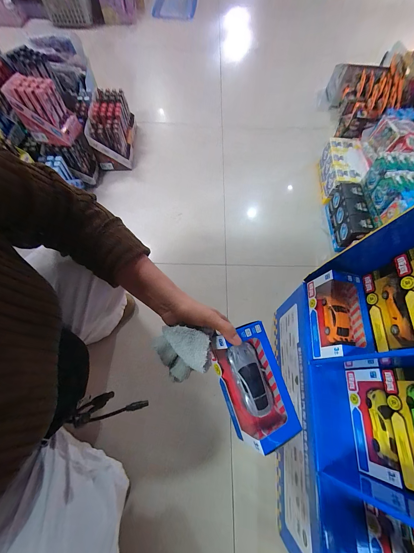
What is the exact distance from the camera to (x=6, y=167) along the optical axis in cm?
23.9

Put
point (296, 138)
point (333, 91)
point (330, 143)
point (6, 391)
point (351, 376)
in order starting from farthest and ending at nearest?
point (296, 138) → point (333, 91) → point (330, 143) → point (351, 376) → point (6, 391)

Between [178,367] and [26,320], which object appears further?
[178,367]

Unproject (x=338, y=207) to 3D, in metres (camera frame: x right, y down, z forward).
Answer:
(0.485, -0.249, 0.855)

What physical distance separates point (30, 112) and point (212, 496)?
1.251 meters

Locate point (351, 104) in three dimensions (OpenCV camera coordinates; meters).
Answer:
(0.681, -0.803, 1.109)

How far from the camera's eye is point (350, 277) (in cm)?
46.2

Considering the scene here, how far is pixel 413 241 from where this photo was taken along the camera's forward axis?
36.3 centimetres

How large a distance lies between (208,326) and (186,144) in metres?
1.106

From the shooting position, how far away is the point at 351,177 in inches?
33.70

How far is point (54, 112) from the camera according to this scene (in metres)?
0.802

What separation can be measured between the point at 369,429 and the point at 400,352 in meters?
0.208

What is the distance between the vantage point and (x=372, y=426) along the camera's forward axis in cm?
39.8

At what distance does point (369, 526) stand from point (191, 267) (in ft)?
2.375

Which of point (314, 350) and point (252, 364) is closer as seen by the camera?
point (252, 364)

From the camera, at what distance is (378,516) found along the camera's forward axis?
35.0cm

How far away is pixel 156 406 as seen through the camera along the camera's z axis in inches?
26.84

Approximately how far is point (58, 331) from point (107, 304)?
0.502ft

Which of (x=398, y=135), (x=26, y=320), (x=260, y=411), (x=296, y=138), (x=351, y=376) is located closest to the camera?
(x=26, y=320)

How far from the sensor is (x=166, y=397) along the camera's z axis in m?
0.694

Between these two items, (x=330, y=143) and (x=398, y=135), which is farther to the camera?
(x=330, y=143)

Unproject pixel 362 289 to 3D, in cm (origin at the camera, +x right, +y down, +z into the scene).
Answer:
(31.4, 2.8, 46.3)

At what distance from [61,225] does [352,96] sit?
4.734 ft
